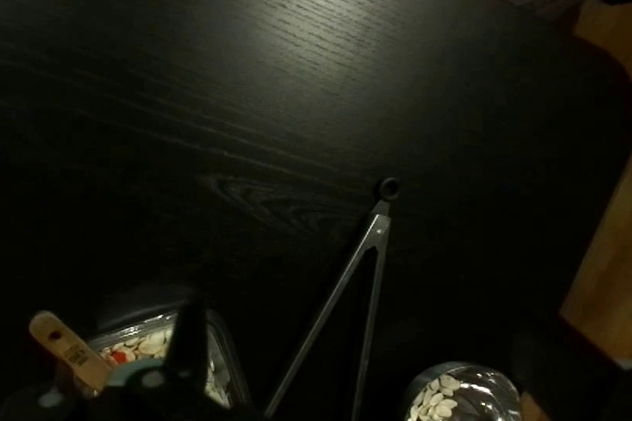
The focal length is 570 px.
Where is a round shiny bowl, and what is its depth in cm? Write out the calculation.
Position in the image: (462, 396)
Edge pixels: (406, 405), (521, 405)
Size in pixels = 521 - 406 = 115 px
True size ≈ 11.4 cm
Depth = focal length × true size / size in pixels = 570 × 11.4 / 115 = 56.5 cm
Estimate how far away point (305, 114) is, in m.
0.498
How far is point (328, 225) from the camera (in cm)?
52.2
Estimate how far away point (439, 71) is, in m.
0.511
